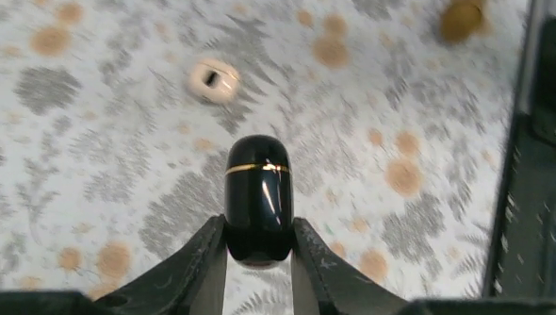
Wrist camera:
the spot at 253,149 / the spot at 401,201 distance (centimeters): 34.4
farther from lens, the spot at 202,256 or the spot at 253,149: spot at 253,149
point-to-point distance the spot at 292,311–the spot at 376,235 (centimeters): 11.7
